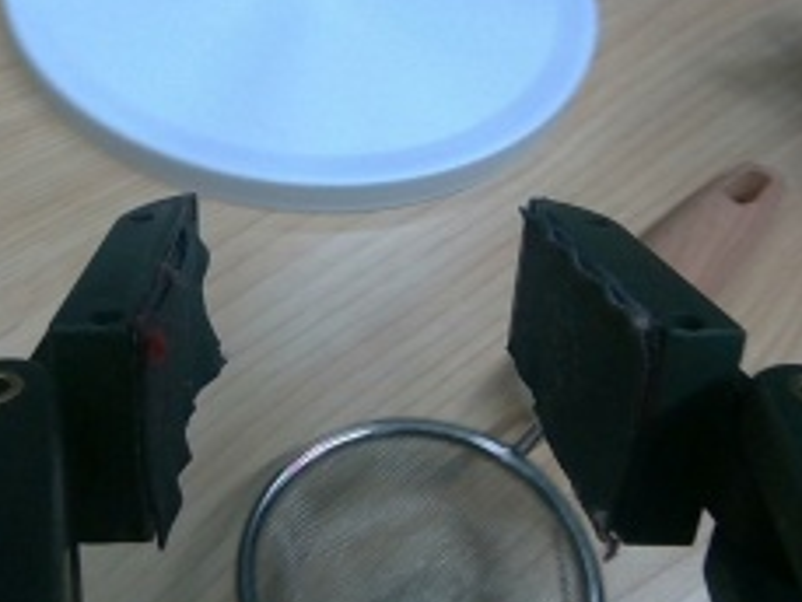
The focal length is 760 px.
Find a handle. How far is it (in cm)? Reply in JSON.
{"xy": [716, 208], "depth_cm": 21.6}
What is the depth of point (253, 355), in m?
0.197
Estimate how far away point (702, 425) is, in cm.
7.5
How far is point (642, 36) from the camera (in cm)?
28.4
